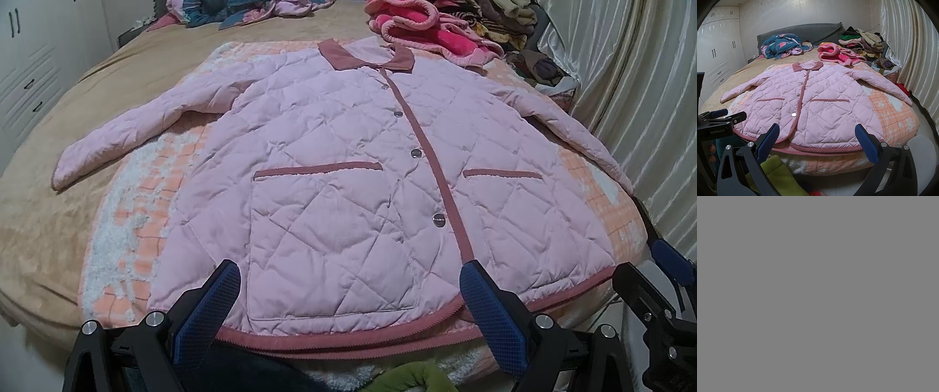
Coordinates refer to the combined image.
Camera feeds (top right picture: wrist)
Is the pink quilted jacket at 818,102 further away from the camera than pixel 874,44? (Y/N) N
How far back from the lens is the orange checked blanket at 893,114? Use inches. About 11.2 in.
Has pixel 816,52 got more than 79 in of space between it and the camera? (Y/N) N
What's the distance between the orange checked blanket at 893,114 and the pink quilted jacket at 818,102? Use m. Roughly 0.323 m.
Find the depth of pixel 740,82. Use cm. Pixel 740,82 sits about 67.6 cm away.
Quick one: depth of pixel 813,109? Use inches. Approximately 12.0 in.
